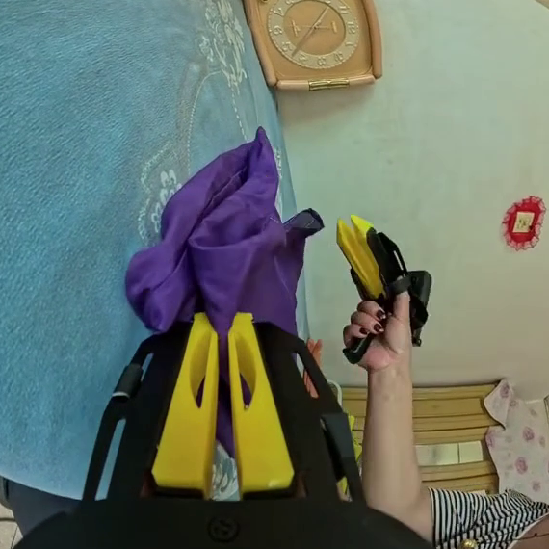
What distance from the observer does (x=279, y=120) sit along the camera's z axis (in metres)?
1.001

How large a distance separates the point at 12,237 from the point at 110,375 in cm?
9.7

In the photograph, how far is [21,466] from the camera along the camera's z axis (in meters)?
0.069

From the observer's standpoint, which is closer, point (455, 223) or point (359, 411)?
point (455, 223)

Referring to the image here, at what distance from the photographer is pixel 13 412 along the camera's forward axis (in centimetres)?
6.8

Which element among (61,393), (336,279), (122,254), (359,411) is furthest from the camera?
(359,411)

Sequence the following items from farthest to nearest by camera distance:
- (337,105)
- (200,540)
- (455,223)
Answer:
1. (455,223)
2. (337,105)
3. (200,540)

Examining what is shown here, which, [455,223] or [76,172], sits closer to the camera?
[76,172]

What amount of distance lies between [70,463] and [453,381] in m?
3.008

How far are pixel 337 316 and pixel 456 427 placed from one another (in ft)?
5.398

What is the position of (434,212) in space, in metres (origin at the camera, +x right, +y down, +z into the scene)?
(0.817, -0.336, 1.266)

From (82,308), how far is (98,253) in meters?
0.035

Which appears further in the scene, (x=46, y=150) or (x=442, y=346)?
(x=442, y=346)

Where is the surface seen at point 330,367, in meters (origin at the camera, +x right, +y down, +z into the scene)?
(0.517, 0.795, 2.277)

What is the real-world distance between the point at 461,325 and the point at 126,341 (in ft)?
7.215

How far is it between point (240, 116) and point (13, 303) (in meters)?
0.536

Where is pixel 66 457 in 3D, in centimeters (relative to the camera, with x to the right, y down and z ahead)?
(-10.8, 9.4, 9.1)

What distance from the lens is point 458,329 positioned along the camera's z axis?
178.5cm

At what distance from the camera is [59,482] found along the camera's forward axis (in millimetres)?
89

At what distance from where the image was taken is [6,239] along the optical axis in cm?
7.8

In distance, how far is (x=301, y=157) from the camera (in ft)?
3.870

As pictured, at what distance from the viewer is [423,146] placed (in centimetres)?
107.6

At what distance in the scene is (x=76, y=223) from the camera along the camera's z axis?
121 mm
